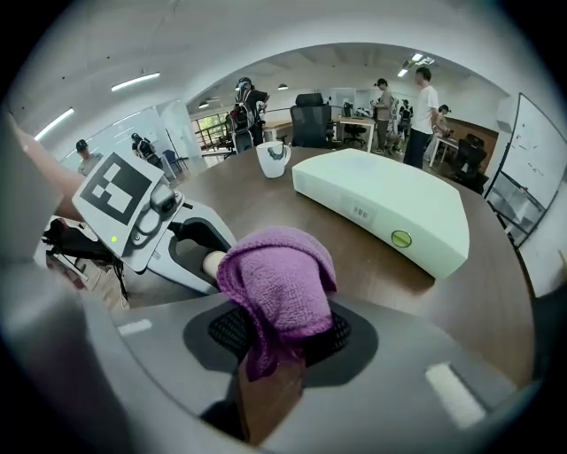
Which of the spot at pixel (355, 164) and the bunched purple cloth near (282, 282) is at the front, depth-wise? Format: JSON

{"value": "bunched purple cloth near (282, 282)"}

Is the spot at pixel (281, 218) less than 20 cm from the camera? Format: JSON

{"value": false}

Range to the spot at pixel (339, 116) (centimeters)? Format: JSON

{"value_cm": 248.7}

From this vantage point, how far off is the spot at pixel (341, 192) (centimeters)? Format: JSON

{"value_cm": 20.4}

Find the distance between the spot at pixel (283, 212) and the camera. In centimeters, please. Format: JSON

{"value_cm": 27.1}

